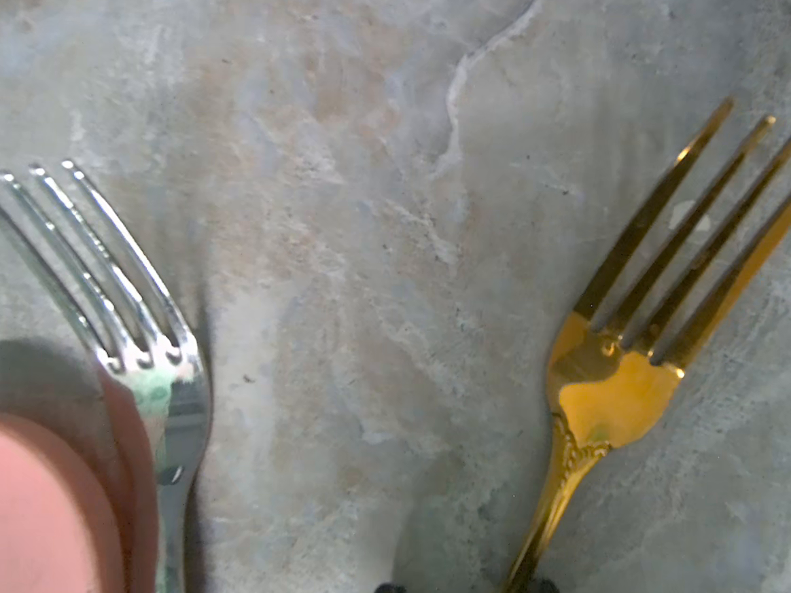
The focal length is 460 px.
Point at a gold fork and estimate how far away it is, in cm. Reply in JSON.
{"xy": [611, 375], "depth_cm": 9.2}
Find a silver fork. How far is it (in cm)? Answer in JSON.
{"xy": [153, 378], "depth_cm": 9.8}
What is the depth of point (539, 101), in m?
0.092
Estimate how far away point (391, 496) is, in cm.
9.9
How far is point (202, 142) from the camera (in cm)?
9.5
